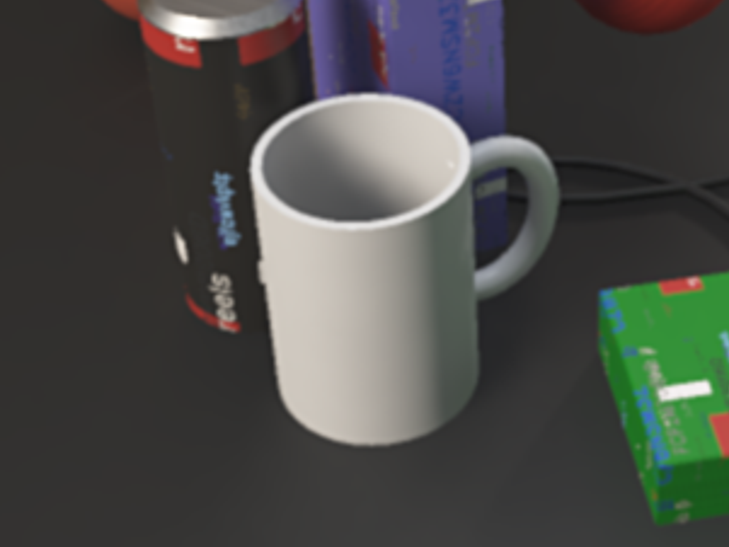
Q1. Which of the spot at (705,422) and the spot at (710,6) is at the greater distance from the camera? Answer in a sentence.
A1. That would be the spot at (710,6).

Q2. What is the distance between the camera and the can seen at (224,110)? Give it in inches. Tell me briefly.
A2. About 24.5 inches.

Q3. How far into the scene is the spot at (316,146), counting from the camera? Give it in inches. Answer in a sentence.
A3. I'd say 25.3 inches.

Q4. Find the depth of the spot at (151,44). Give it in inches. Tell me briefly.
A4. 24.4 inches from the camera.

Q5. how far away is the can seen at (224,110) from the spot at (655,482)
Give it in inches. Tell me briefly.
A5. Roughly 7.1 inches in a straight line.

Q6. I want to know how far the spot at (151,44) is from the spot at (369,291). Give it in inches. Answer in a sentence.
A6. I get 4.2 inches.

